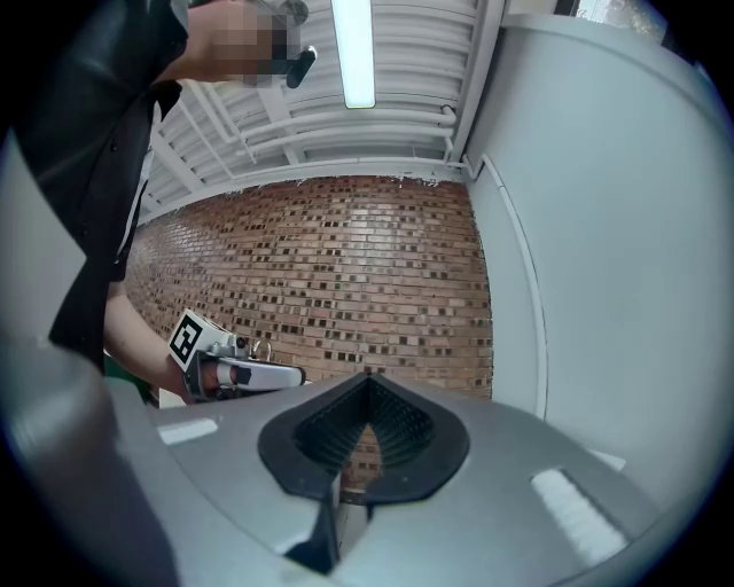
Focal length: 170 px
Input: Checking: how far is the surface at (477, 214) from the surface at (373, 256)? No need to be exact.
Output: 34 in.
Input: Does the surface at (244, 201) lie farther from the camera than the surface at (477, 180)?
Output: Yep.
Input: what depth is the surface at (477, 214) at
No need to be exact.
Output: 45 in.
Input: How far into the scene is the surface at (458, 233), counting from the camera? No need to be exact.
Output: 45 in.
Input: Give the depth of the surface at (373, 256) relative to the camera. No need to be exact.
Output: 44 in.
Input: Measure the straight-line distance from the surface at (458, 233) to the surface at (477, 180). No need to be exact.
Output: 19 in.
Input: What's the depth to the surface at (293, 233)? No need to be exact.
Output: 48 in.
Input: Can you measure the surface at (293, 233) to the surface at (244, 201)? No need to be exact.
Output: 32 in.
